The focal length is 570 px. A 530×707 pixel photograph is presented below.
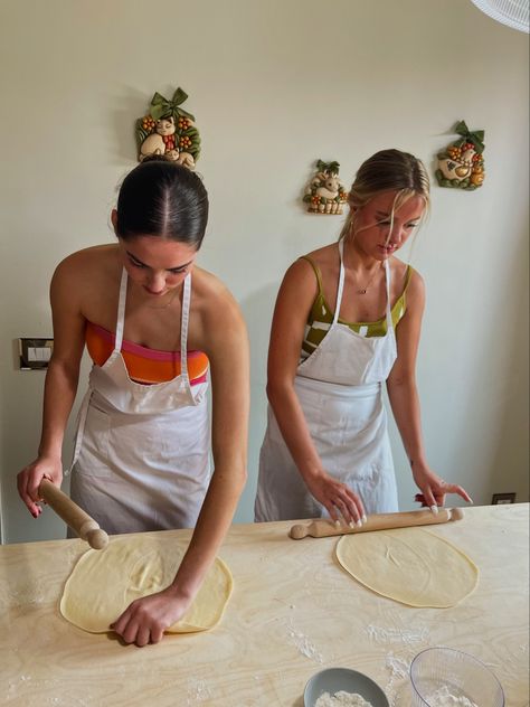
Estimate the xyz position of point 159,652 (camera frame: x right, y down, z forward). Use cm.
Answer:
(-16, 44, 85)

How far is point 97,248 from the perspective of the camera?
1.14 m

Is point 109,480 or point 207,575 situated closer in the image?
point 207,575

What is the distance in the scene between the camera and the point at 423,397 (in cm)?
218

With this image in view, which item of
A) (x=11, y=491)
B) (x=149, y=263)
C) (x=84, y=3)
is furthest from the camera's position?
(x=11, y=491)

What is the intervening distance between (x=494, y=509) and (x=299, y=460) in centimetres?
47

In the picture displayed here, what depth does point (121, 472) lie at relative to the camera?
127 cm

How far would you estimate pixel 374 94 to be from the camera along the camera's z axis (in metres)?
1.77

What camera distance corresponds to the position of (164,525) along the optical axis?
4.26ft

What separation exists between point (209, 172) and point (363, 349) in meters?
0.72

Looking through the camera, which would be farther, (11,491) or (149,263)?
(11,491)

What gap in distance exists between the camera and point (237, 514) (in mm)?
2113

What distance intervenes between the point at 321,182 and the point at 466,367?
93 centimetres

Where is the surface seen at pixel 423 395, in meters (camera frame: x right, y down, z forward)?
(0.60, 0.16, 2.18)

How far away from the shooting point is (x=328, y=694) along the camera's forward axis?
0.81m

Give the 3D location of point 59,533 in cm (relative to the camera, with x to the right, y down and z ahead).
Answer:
(-69, 60, 193)

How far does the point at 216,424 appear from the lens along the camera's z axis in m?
1.02

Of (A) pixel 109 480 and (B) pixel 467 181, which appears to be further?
(B) pixel 467 181

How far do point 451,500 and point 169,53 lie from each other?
1932 mm

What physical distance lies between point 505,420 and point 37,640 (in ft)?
6.45

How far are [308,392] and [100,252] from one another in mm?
614

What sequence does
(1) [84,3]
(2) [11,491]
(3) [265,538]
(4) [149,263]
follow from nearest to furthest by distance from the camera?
(4) [149,263]
(3) [265,538]
(1) [84,3]
(2) [11,491]

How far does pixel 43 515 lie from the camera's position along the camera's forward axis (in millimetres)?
1896
